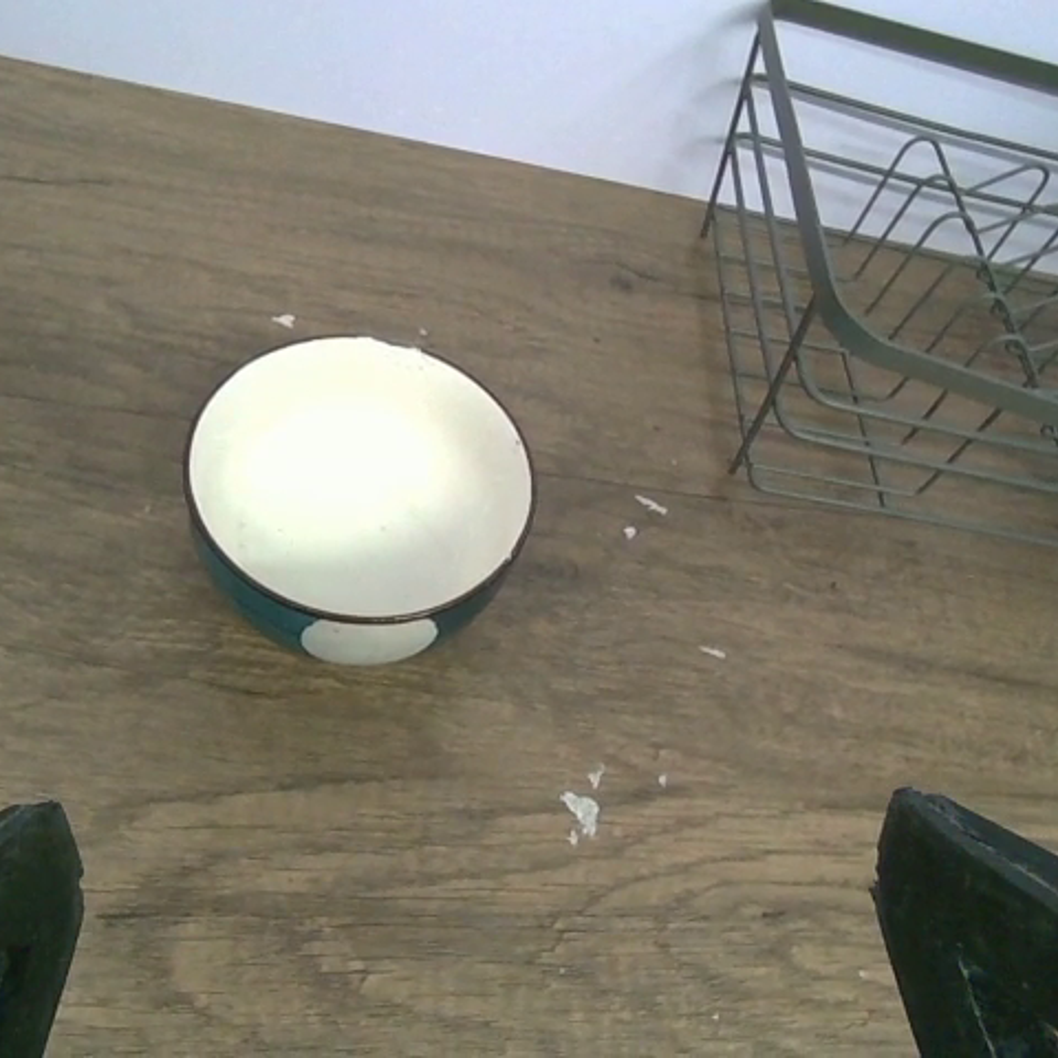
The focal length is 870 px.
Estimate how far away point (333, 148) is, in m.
0.47
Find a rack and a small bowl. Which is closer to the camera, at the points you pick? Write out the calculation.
Rack: at (944, 314), depth ~ 49.6 cm
Small bowl: at (362, 486), depth ~ 33.0 cm
Depths: 33.0 < 49.6
Closer: small bowl
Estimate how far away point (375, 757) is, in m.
0.29
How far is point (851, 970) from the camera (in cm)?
27.9
